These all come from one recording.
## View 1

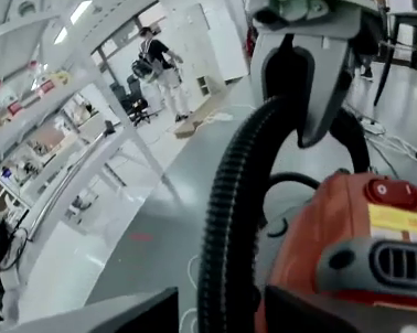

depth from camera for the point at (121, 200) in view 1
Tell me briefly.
130.5 centimeters or so.
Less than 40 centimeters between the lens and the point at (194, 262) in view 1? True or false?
False
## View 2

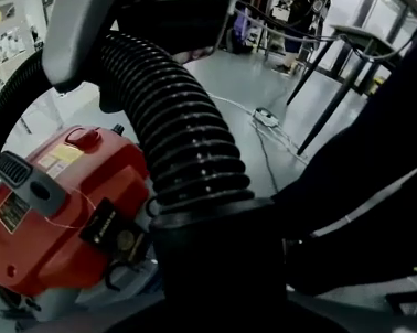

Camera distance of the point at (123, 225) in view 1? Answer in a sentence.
That's 102.7 centimeters.
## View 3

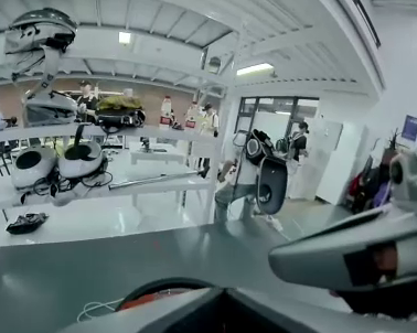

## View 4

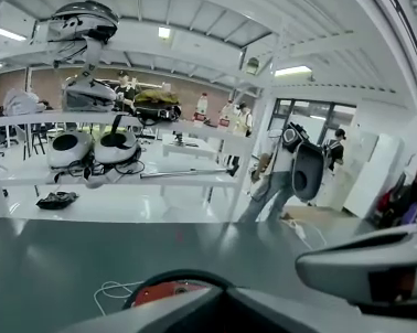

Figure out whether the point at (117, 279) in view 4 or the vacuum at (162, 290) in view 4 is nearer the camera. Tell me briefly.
Closer: the vacuum at (162, 290) in view 4
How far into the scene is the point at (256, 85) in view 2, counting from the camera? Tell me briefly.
164.4 centimeters or so.
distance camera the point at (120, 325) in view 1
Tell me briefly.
Close to 4.4 centimeters.
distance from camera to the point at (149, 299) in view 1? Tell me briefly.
About 7.2 centimeters from the camera.
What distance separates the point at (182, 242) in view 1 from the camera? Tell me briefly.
Close to 65.1 centimeters.
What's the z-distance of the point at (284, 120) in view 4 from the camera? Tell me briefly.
About 555.4 centimeters.
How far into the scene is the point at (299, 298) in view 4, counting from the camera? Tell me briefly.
71.4 centimeters.
